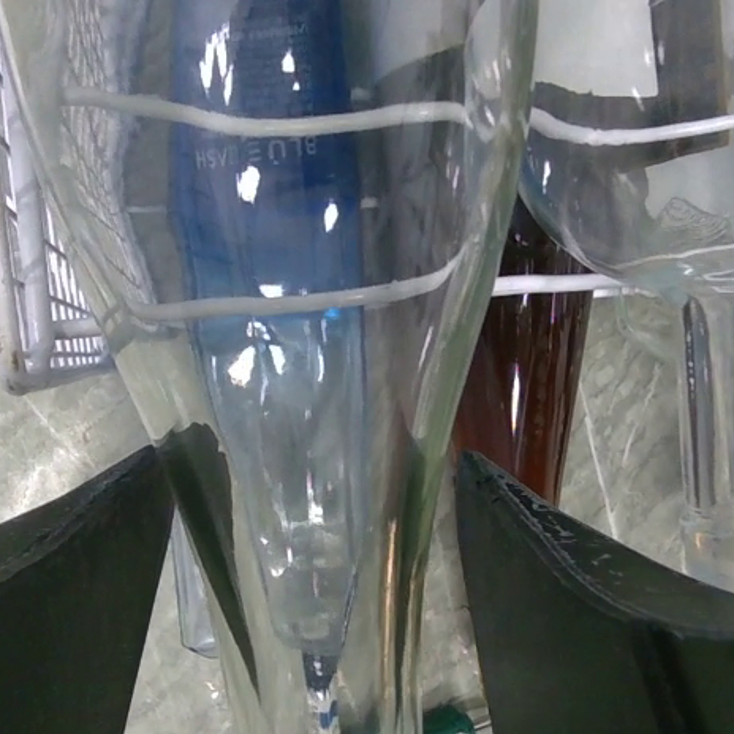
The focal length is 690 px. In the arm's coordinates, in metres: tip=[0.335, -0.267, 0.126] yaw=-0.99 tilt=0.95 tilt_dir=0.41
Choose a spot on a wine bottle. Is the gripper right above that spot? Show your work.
Wine bottle: pixel (513, 419)
Spot straight below the gripper: (313, 463)
Offset right in the image ≈ 0.079 m
Offset up in the image ≈ 0.009 m
Image right, in the arm's axes = (cos(yaw), sin(yaw)) = (cos(-0.99), sin(-0.99)) = (0.549, -0.836)
Image up, in the arm's axes = (-sin(yaw), cos(yaw)) = (0.836, 0.549)
Move = offset right × image right + offset up × image up = 0.079 × (0.549, -0.836) + 0.009 × (0.836, 0.549) = (0.051, -0.061) m
Target = tip + move = (0.335, -0.267) + (0.051, -0.061) = (0.386, -0.328) m
Length of the move = √(0.051² + (-0.061)²) = 0.080 m
Lined up (within 0.02 m)? 0.080 ≥ 0.02, so no
